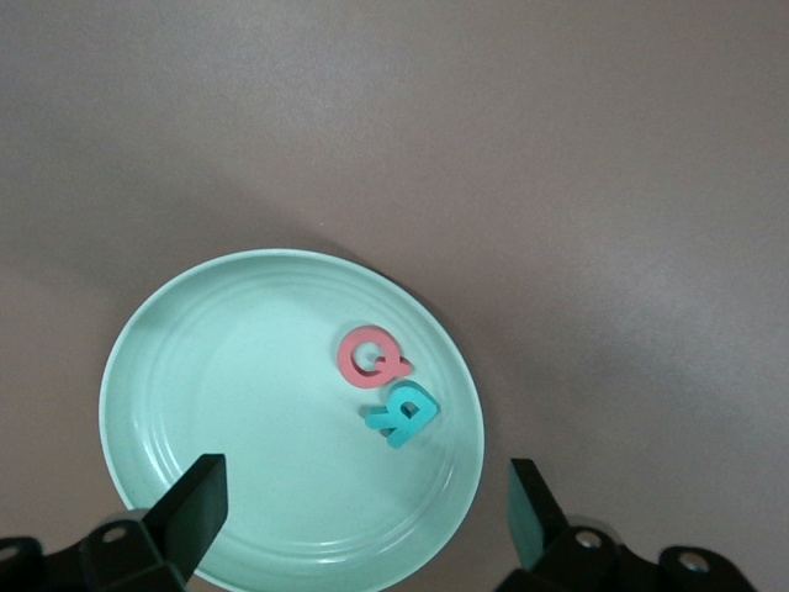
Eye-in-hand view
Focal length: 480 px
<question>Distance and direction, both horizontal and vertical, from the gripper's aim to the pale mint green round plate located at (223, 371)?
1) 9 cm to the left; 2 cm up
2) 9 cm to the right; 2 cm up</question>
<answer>1) 9 cm to the left; 2 cm up</answer>
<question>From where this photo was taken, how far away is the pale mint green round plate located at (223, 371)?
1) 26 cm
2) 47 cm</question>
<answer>1) 26 cm</answer>
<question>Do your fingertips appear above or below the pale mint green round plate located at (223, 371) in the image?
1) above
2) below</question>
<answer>2) below</answer>
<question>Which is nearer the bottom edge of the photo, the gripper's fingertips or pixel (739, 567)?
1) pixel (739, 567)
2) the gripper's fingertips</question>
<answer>1) pixel (739, 567)</answer>
